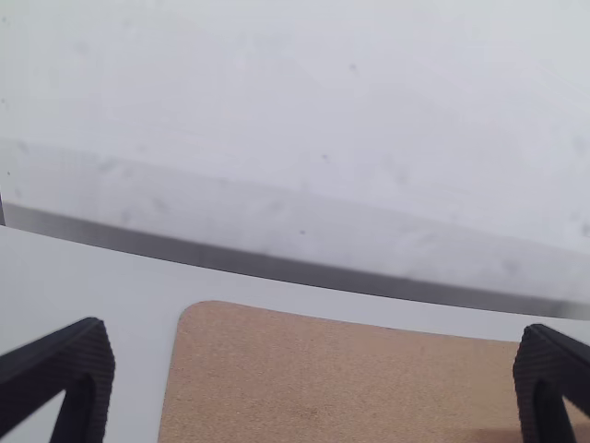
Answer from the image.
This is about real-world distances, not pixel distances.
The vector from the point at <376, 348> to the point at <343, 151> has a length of 22.2 cm.
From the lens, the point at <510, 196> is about 60.5 cm away.
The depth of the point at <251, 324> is 49.1 cm.
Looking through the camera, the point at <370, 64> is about 50.0 cm away.
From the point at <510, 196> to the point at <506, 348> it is 19.2 cm.
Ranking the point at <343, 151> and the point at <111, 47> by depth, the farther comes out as the point at <343, 151>.
